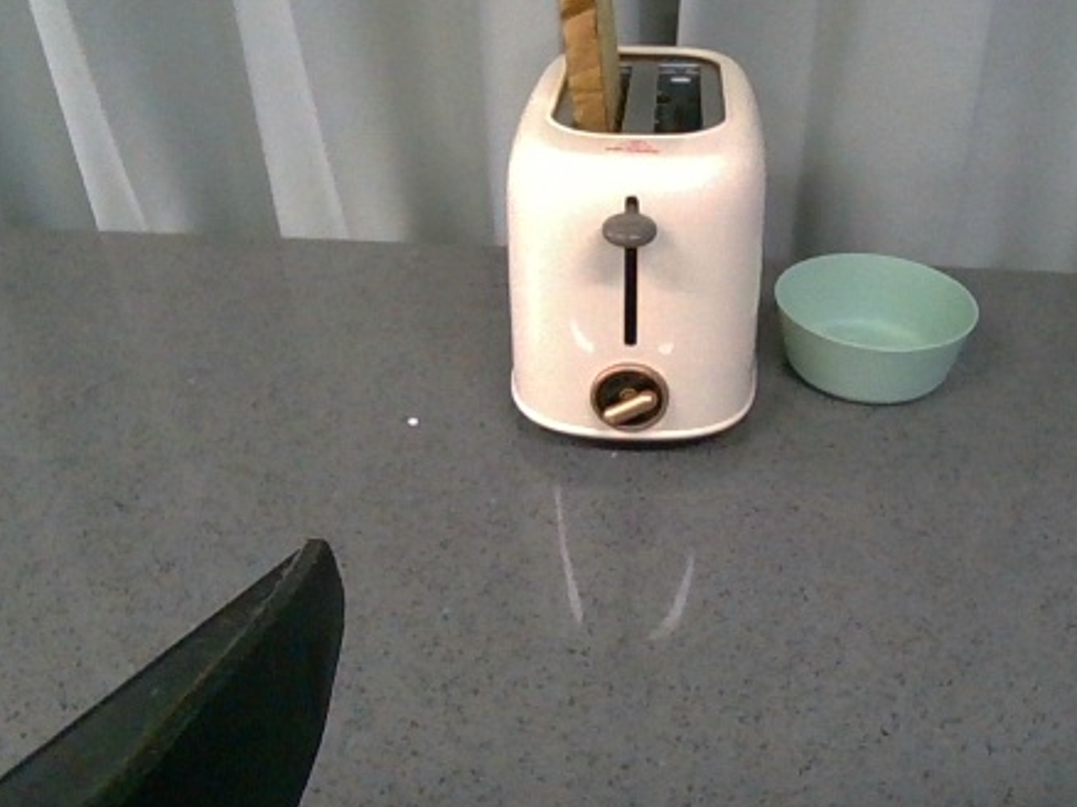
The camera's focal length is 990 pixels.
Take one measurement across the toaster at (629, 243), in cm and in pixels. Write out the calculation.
Physical span ~ 12.3 cm
Edge pixels: (507, 243), (761, 243)
Span in the image = 761 - 507 = 254 px
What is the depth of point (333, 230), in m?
0.76
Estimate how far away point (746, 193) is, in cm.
46.3
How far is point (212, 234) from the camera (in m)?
0.78
